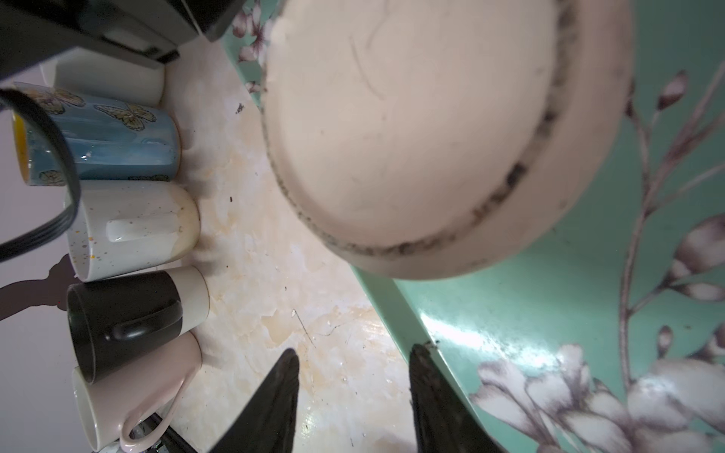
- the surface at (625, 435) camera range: 108 mm
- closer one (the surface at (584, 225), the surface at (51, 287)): The surface at (584, 225)
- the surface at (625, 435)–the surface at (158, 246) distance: 346 mm
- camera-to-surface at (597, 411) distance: 112 mm
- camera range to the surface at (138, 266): 256 mm
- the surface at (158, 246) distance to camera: 254 mm
